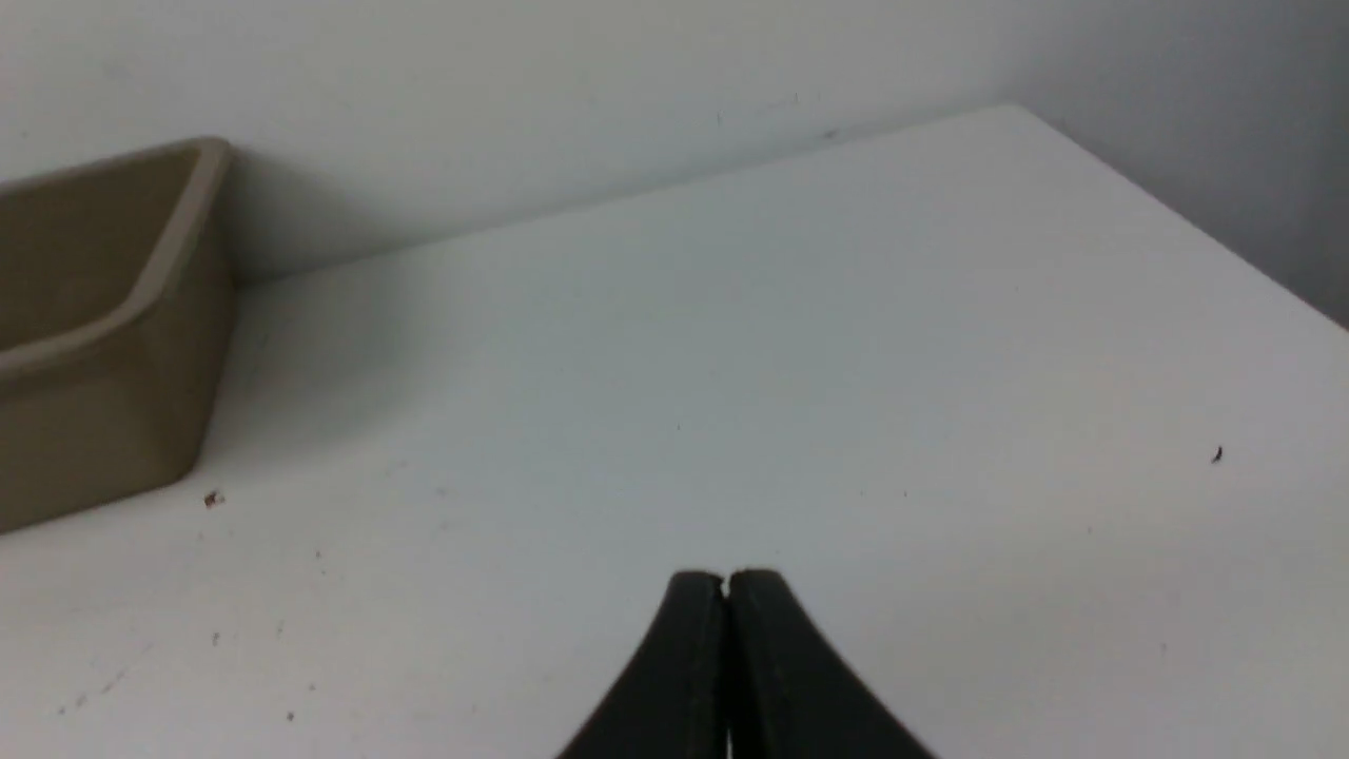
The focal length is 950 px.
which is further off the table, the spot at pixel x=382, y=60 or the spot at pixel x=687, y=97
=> The spot at pixel x=382, y=60.
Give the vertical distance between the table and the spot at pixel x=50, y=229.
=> 2.5 in.
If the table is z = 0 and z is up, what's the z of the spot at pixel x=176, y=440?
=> 0.8 in.
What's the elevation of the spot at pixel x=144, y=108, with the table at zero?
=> 4.2 in.
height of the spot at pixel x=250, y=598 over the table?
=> 0.0 in.
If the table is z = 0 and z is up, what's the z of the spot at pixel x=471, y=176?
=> 1.1 in.
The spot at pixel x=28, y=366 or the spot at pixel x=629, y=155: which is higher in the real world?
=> The spot at pixel x=28, y=366.
